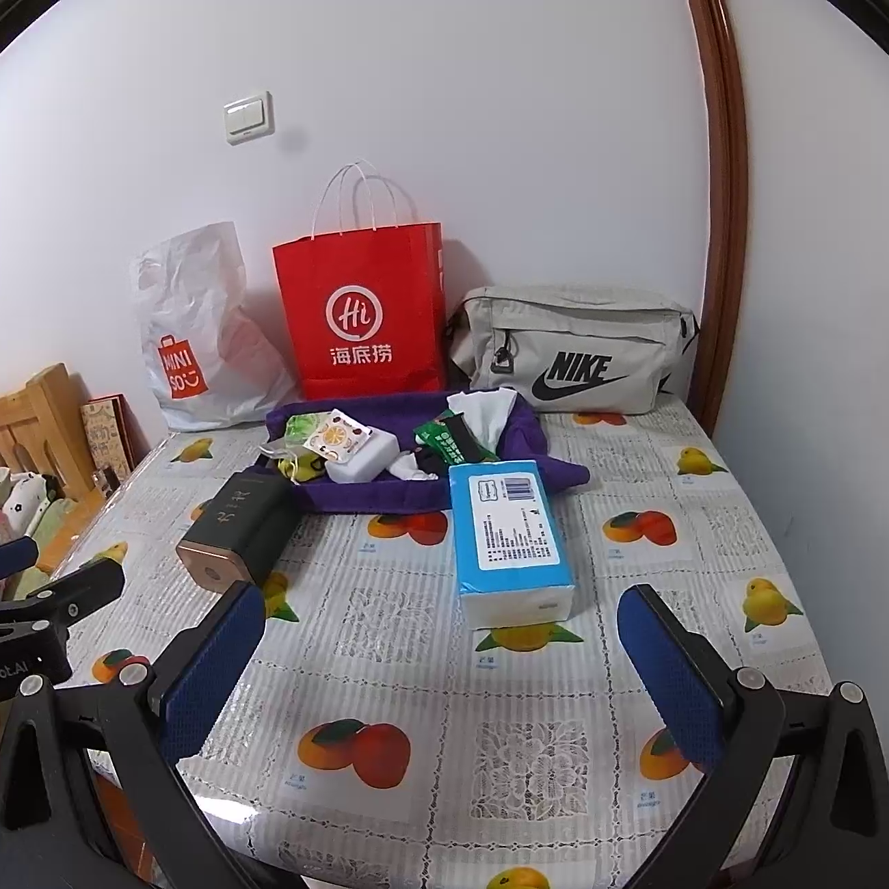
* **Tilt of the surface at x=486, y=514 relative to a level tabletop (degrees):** 2
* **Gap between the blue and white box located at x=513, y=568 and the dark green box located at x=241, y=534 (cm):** 16.5
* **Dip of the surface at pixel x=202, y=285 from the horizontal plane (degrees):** 86
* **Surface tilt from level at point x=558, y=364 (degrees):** 75
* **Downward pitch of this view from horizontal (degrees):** 33
